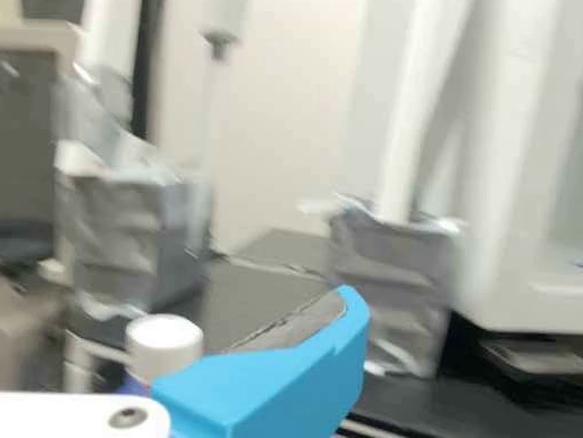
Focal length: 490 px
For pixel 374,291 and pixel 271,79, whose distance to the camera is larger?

Pixel 271,79.

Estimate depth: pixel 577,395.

Approx. 34.8 cm.

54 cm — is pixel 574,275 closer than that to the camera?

Yes.

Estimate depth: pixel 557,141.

Approx. 33.4 cm.

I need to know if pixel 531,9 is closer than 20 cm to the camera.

No.

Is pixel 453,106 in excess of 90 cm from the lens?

No.

